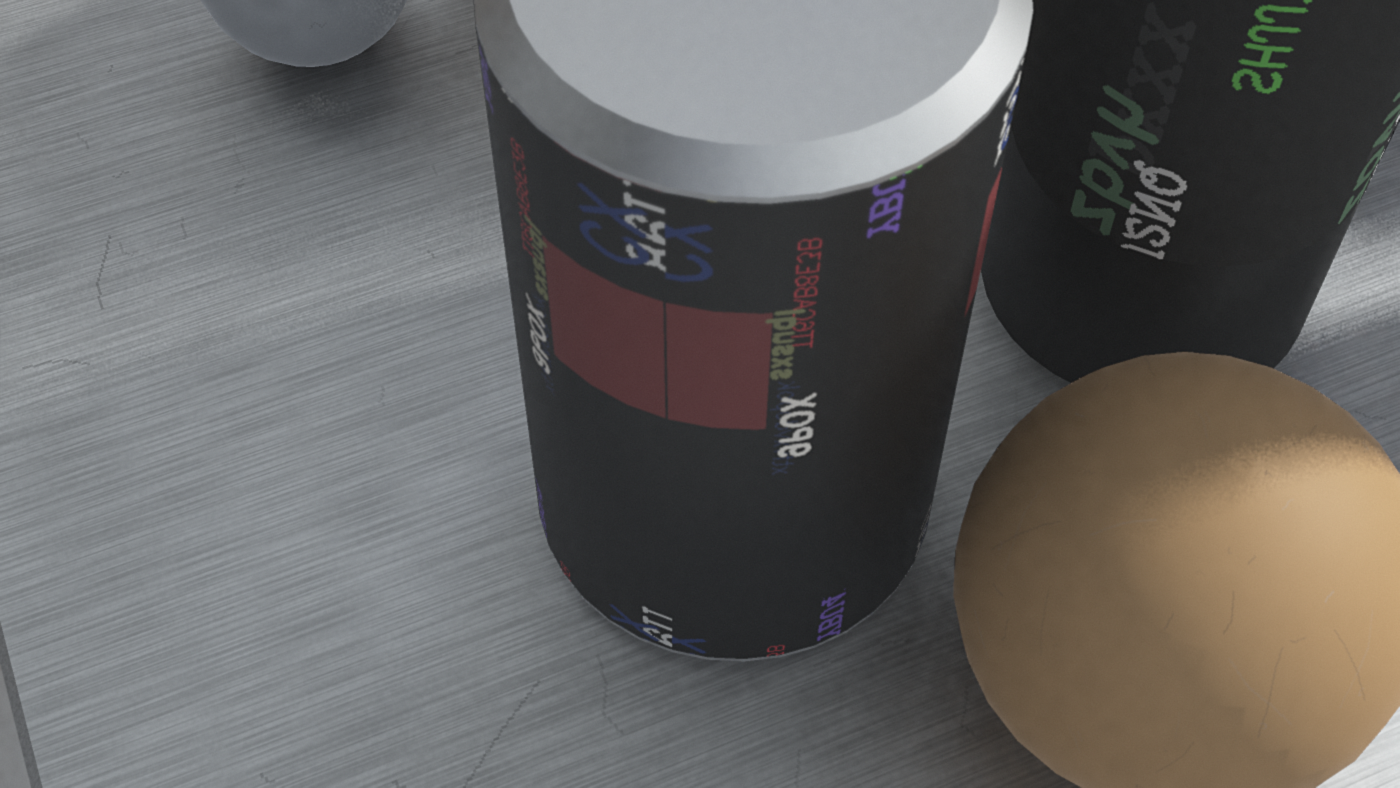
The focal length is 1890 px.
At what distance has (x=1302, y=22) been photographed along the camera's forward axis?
25.5cm

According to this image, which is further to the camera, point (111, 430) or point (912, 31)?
point (111, 430)

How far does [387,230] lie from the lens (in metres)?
0.35

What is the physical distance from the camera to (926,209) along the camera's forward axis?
0.713 ft

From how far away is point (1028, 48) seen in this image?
0.30 metres

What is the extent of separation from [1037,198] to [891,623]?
0.07 metres

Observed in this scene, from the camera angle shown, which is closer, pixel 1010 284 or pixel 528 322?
pixel 528 322

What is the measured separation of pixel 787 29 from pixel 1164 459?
7.9 cm

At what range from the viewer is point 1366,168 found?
29.3 cm

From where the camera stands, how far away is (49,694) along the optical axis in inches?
11.83

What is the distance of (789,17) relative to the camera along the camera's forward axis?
21.5 cm

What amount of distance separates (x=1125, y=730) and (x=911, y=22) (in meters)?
0.10

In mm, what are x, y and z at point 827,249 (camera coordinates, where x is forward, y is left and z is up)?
(214, -14, 16)

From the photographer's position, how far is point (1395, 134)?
1.207ft

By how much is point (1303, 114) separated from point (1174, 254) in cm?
3.5

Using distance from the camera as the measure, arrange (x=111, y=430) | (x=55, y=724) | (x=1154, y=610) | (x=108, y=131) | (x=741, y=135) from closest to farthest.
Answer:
(x=741, y=135)
(x=1154, y=610)
(x=55, y=724)
(x=111, y=430)
(x=108, y=131)

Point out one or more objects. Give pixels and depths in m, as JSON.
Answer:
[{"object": "can", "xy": [743, 291], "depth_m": 0.219}]

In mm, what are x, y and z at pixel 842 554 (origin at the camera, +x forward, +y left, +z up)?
(278, -21, -24)
